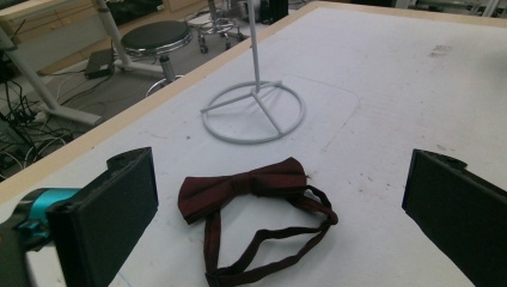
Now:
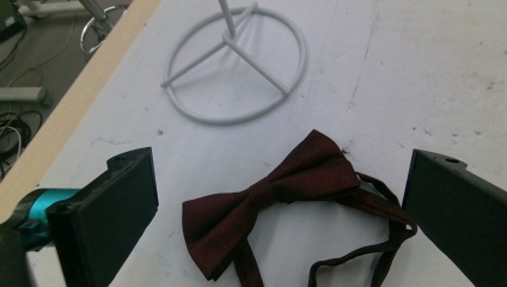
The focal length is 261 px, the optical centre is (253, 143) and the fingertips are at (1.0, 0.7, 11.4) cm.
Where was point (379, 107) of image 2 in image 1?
[342, 156]
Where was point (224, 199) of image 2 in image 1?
[214, 178]
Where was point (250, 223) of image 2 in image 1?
[227, 197]
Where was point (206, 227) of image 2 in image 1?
[196, 191]
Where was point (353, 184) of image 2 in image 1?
[303, 185]
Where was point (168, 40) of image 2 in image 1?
[216, 88]
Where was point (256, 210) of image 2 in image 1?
[233, 192]
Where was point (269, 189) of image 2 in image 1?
[247, 178]
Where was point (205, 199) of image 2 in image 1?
[202, 177]
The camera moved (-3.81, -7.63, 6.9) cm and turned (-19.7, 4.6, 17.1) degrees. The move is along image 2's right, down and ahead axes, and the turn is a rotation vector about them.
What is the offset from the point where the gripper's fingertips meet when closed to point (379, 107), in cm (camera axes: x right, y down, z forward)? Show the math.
Match in image 1: (342, 156)
Lens distortion: small
Without the rotation = (342, 156) rotated by (19.7, -4.6, -17.1) degrees = (310, 41)
Disparity in x = 310 - 379 = -69 px
Pixels from centre = 310 - 253 = 57 px
Depth = (focal length * move right - pixels from centre * move ahead) / disparity = (261 * (-3.81) - 57 * 6.9) / (-69) = (-994.41 - 393.3) / (-69) = -1387.71 / (-69) = 20.1 cm
Right of the camera = (x - centre x) * depth / focal length = (379 - 253) * 20.1 / 261 = 9.7 cm
Down from the camera = (y - centre y) * depth / focal length = (107 - 143) * 20.1 / 261 = -2.8 cm
From the fingertips = (right, down, depth) - fingertips = (9.7, -2.8, 20.1) - (1.0, 0.7, 11.4) = (8.7, -3.5, 8.7) cm
Between the fingers? no
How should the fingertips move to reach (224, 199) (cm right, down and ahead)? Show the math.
Match in image 1: (214, 178)
Lens distortion: small
Without the rotation = (214, 178) rotated by (19.7, -4.6, -17.1) degrees = (191, 102)
Disparity in y = 102 - 199 = -97 px
Pixels from centre = 102 - 143 = -41 px
Depth = (focal length * move down - pixels from centre * move ahead) / disparity = (261 * (-7.63) - (-41) * 6.9) / (-97) = (-1991.43 - (-282.9)) / (-97) = -1708.53 / (-97) = 17.6 cm
Right of the camera = (x - centre x) * depth / focal length = (224 - 253) * 17.6 / 261 = -2.0 cm
Down from the camera = (y - centre y) * depth / focal length = (199 - 143) * 17.6 / 261 = 3.8 cm
From the fingertips = (right, down, depth) - fingertips = (-2.0, 3.8, 17.6) - (1.0, 0.7, 11.4) = (-3.0, 3.1, 6.2) cm
Between the fingers? no
